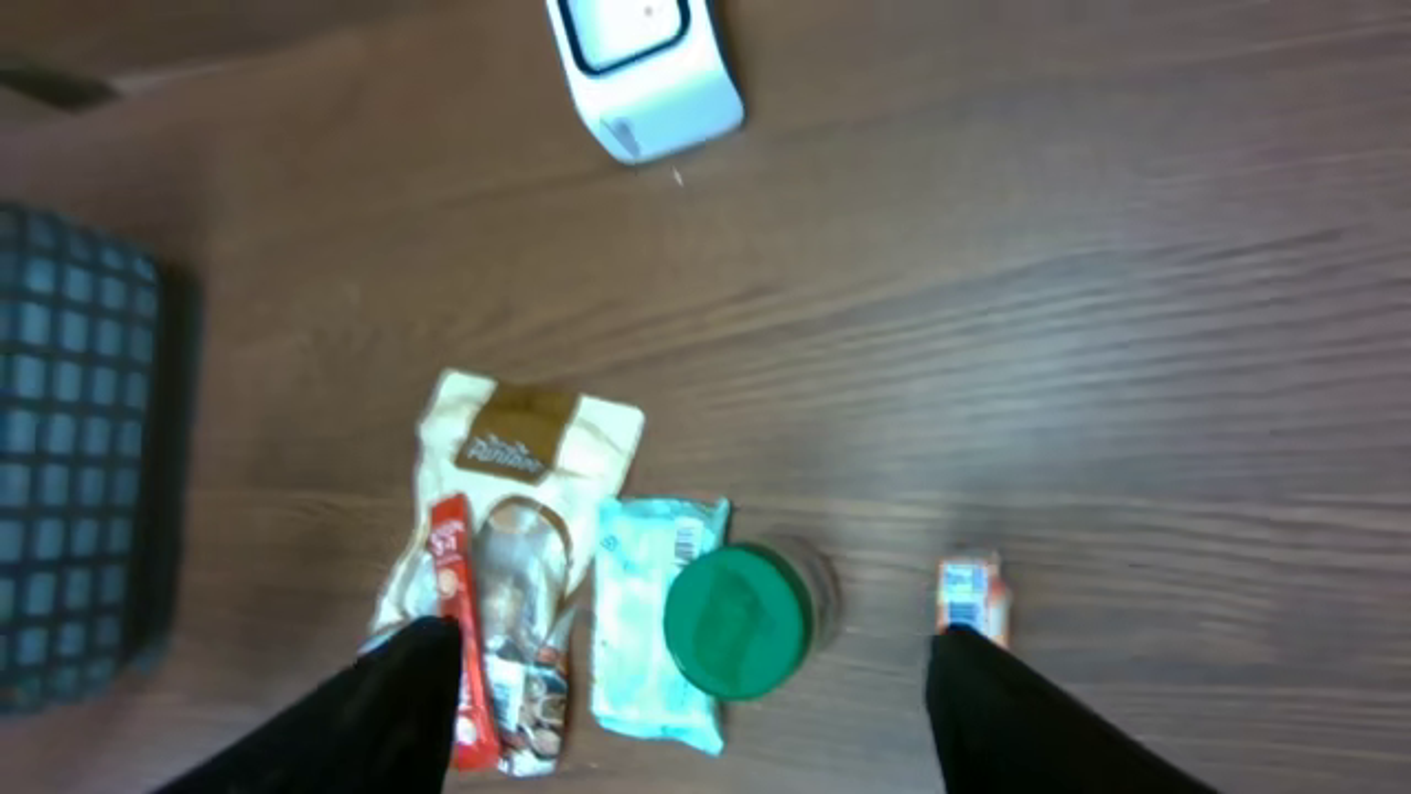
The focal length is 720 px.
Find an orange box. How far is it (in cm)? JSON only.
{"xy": [968, 596], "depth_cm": 30.6}
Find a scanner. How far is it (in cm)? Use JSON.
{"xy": [640, 54], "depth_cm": 39.0}
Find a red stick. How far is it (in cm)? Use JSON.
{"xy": [453, 578], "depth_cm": 42.9}
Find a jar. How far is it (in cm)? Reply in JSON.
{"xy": [733, 623], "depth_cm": 31.3}
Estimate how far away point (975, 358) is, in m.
0.37
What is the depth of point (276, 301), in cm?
57.1
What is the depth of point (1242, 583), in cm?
31.3
